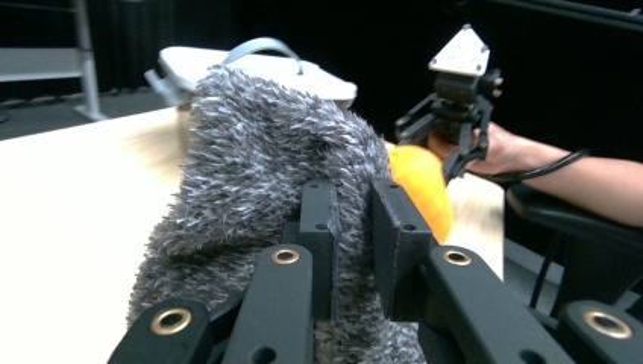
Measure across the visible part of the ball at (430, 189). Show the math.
True size ≈ 8.3 cm
Opposite edges: (399, 146), (453, 220)
Apparent size = √((453 - 399)² + (220 - 146)²) = 92 px
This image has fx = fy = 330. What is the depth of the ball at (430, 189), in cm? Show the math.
Depth = focal length × true size / apparent size = 330 × 8.3 / 92 = 29.8 cm
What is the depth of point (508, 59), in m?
1.110
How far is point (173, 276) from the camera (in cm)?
10.1
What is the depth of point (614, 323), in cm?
5.3
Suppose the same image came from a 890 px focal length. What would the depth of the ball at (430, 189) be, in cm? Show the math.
Depth = focal length × true size / apparent size = 890 × 8.3 / 92 = 80.3 cm
